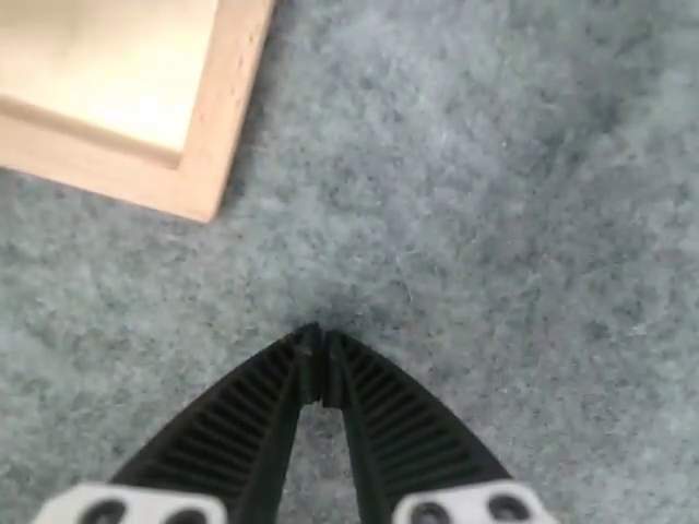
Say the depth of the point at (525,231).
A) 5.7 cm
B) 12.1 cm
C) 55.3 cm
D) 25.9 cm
B
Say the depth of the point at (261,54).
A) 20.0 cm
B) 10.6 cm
B
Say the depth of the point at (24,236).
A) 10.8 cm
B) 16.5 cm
A
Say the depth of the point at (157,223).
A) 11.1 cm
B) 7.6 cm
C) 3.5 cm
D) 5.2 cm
A
